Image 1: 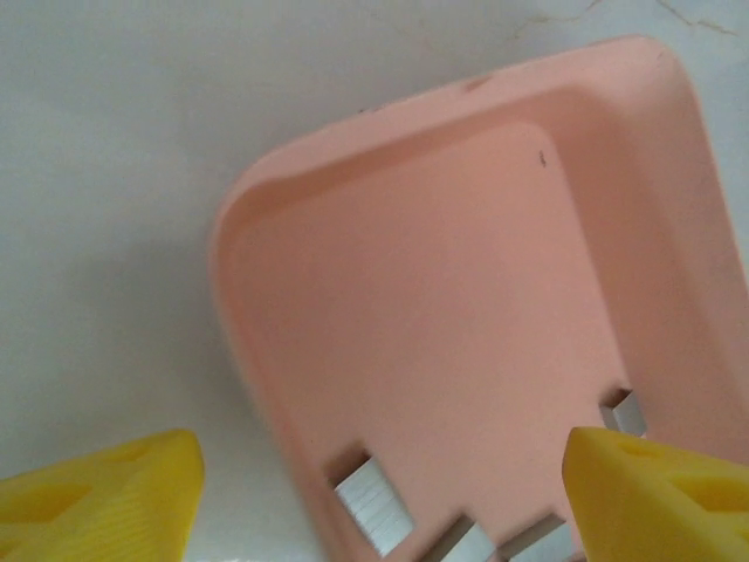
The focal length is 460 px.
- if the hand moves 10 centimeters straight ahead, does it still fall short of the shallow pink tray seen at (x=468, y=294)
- no
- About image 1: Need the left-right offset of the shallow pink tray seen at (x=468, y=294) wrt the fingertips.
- 2.6 centimeters to the right or so.
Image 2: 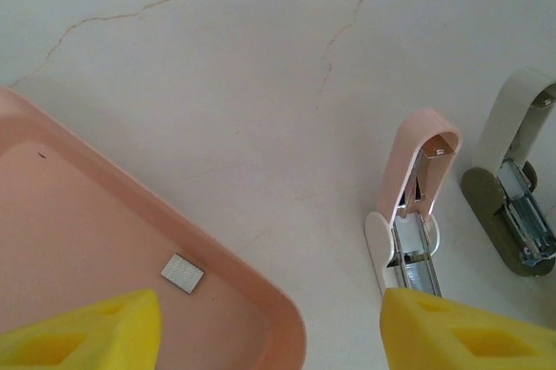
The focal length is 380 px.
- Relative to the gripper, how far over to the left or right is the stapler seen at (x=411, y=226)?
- 6.9 centimeters to the right.
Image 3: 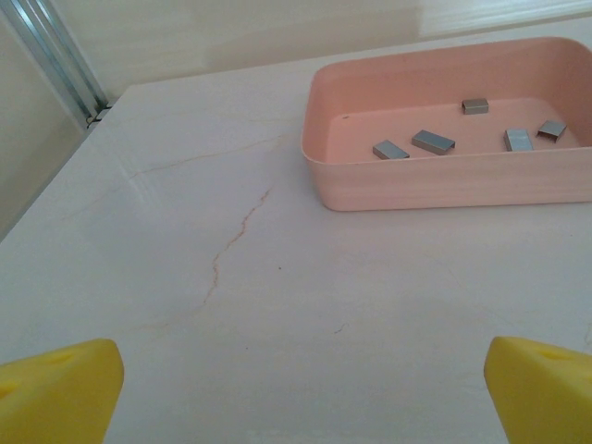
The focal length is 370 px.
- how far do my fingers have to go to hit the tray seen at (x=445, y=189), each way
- Head 8.0 centimeters to the right, 0.1 centimeters up and 12.0 centimeters forward.
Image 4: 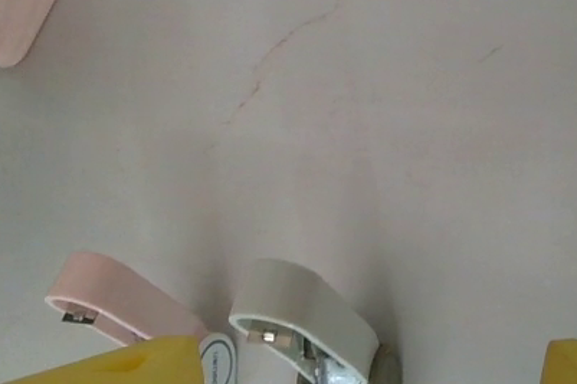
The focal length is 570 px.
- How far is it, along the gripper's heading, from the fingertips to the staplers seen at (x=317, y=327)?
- About 3.8 centimeters.
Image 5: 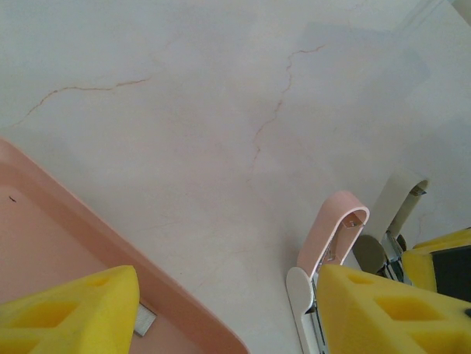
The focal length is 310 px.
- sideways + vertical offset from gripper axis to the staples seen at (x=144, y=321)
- Adjust 4.2 centimeters to the left and 6.9 centimeters down.
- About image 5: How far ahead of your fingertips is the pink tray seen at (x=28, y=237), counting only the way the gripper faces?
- Something like 6.1 centimeters.
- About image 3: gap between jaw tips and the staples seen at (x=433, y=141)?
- That's about 20.5 centimeters.
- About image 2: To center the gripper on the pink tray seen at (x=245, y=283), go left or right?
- Left, I think.
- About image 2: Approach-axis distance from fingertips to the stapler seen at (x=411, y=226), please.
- Close to 8.4 centimeters.
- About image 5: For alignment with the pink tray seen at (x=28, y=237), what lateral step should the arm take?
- Approximately 10.7 centimeters to the left.
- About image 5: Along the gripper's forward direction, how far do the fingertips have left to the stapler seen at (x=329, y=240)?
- About 6.5 centimeters along the axis.
